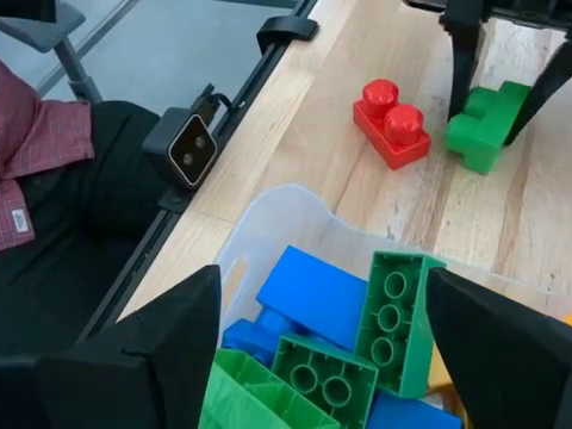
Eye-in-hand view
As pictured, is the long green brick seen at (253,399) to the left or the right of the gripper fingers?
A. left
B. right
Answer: A. left
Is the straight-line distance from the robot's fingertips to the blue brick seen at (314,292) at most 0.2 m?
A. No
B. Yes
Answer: B. Yes
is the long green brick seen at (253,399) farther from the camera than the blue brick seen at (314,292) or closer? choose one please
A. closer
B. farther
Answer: A. closer
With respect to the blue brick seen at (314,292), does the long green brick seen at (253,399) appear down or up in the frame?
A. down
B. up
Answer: A. down
